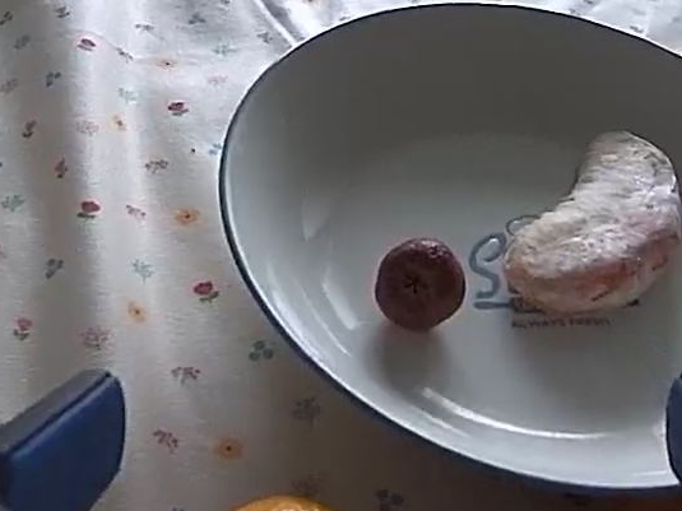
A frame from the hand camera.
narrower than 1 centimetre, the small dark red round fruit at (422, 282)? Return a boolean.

False

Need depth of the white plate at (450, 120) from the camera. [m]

Roughly 0.344 metres.

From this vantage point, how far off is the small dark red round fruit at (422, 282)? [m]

Its depth is about 0.269 metres.

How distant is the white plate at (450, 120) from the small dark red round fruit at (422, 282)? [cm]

Best guess: 9.0 centimetres.

